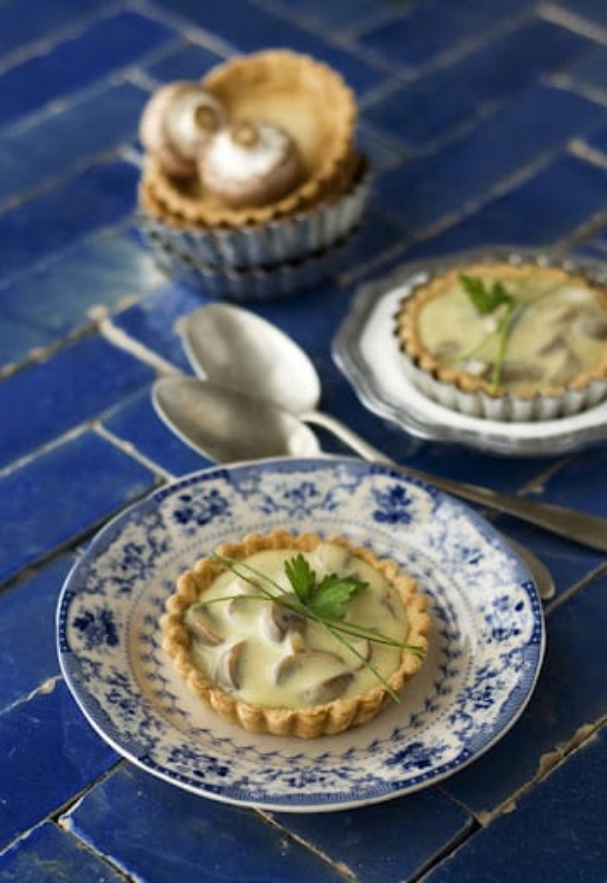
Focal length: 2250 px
width across the mushroom tartlet at (297, 638) ... 10.0 centimeters.
width of the golden pastry crust at (281, 714) in scene ... 9.7 centimeters.
object width the blue and white floral plate at (330, 506) ... 18.7 centimeters.
